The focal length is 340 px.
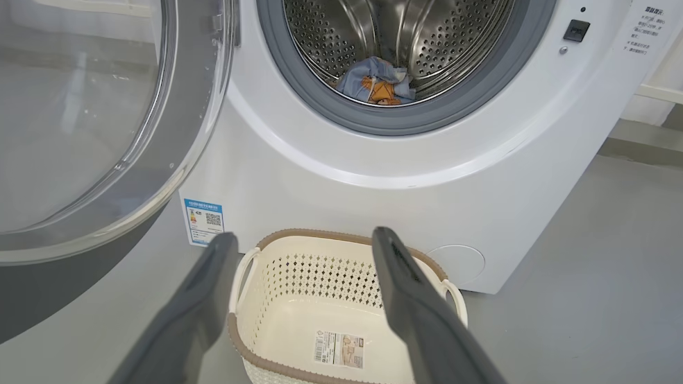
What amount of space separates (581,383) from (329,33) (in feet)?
2.41

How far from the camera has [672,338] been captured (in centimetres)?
64.3

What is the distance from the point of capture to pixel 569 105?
409mm

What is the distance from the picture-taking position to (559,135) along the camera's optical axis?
1.423 feet

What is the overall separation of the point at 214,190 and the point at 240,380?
27.5 centimetres

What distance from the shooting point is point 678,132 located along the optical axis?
53.71 inches

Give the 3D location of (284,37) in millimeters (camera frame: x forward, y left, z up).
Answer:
(389, 68, 183)

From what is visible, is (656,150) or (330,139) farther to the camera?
(656,150)

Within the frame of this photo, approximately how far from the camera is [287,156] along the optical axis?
47.3 cm

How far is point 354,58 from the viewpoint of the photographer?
0.71 meters

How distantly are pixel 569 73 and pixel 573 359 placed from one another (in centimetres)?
45.6

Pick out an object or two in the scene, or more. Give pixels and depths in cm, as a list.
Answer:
- drum (389, 25): 68.8 cm
- basket (343, 325): 55.3 cm

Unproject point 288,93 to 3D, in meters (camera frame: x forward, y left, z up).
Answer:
(0.431, 0.071, 0.128)

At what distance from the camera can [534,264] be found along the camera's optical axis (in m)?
0.74

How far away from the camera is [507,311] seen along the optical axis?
2.076ft

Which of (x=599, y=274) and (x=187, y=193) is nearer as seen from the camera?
(x=187, y=193)

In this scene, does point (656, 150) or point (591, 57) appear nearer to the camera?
point (591, 57)

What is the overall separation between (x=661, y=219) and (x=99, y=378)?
4.233ft
